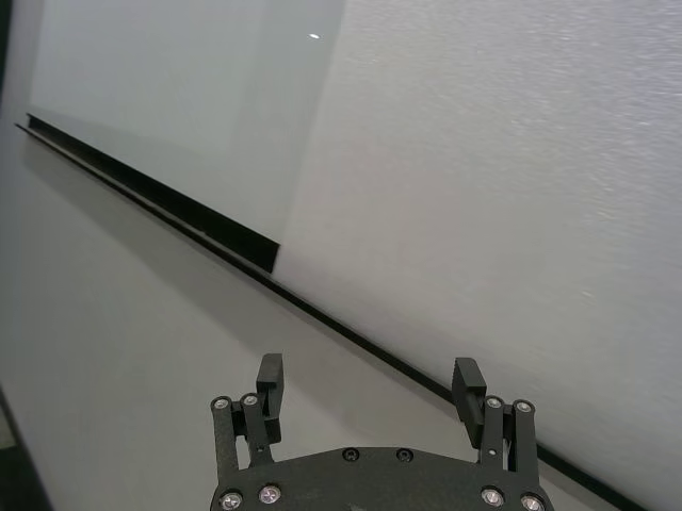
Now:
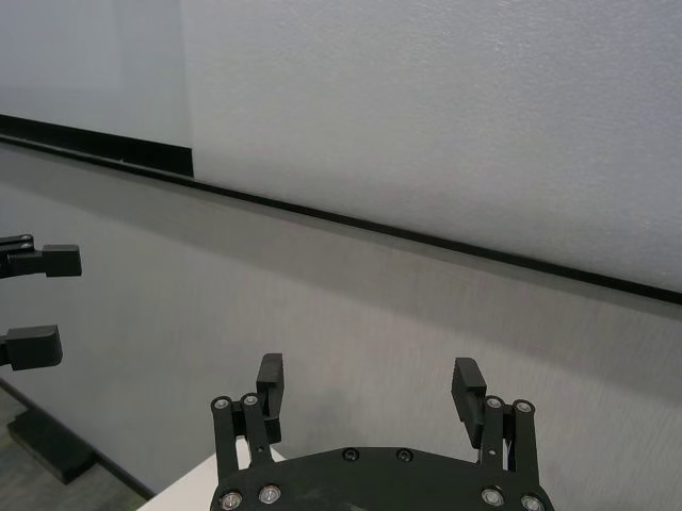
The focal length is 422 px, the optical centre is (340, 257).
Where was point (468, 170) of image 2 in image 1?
[395, 280]
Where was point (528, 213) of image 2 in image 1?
[445, 335]
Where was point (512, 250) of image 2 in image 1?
[424, 370]
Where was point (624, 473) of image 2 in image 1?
out of view
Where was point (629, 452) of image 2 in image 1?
out of view
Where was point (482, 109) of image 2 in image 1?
[418, 224]
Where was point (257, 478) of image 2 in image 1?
on the gripper
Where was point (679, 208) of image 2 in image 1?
[583, 362]
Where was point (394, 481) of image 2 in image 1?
on the gripper
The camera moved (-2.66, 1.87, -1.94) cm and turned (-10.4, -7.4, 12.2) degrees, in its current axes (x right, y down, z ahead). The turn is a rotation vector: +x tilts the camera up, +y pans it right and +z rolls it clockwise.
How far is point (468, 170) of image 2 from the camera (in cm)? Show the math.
Match in image 1: (395, 280)
Lens distortion: small
With the camera's turn undone = (395, 280) rotated by (10.4, 7.4, -12.2) degrees = (448, 185)
Parallax in x = 448 - 468 = -20 px
Pixels from centre = 448 - 340 = 108 px
Depth = (focal length · move right - pixels from centre · move ahead) / parallax = (422 · (-2.66) - 108 · (-1.94)) / (-20) = (-1122.52 - (-209.52)) / (-20) = -913 / (-20) = 45.6 cm
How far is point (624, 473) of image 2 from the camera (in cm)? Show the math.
Match in image 1: out of view, so can't triangulate
Estimated depth ≈ 47.1 cm
